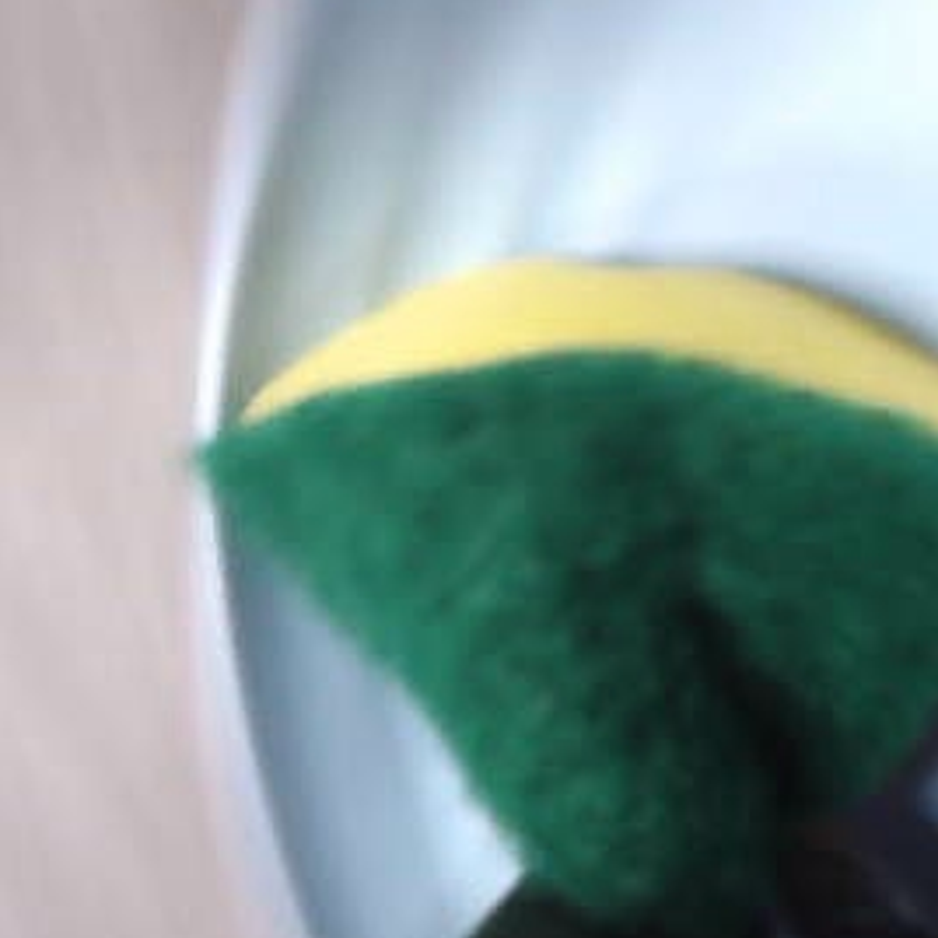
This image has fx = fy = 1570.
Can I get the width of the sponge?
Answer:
5.4cm
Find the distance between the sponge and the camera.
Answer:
11.4cm
